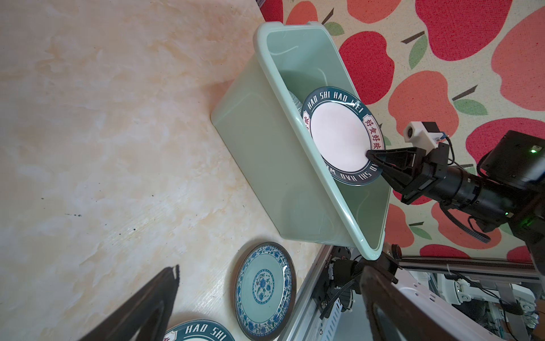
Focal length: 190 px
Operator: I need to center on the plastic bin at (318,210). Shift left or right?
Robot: It's right for the plastic bin at (318,210).
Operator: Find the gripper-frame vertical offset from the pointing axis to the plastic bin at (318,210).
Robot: Go 10.8 centimeters down.
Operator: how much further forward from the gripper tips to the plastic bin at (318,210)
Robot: 18.2 centimeters from the fingertips.
